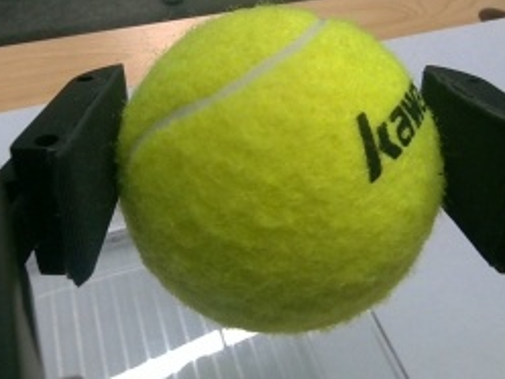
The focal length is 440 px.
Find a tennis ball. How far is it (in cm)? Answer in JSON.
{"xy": [277, 149], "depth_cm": 5.9}
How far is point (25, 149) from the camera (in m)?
0.07
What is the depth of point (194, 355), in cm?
21.8
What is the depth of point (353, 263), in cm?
6.3
